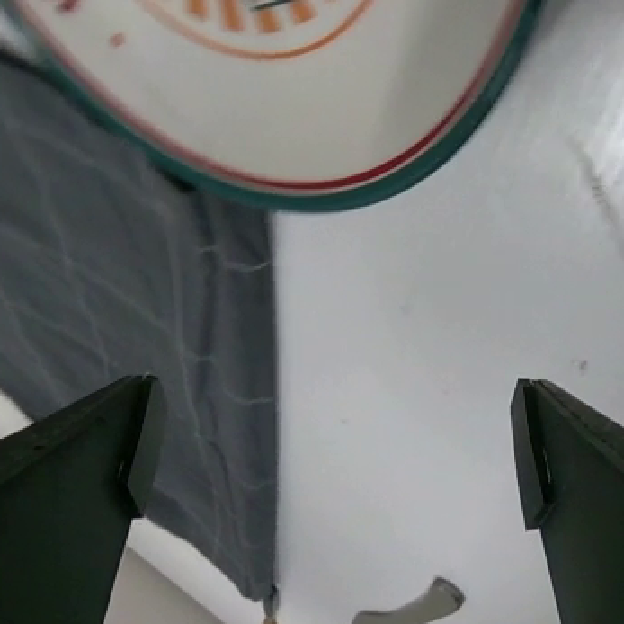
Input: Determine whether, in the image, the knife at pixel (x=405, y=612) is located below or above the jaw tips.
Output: In the image, the knife at pixel (x=405, y=612) is below the jaw tips.
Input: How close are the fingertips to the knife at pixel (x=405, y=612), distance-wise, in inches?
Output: I estimate 13.6 inches.
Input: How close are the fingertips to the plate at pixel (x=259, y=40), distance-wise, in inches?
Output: I estimate 4.0 inches.
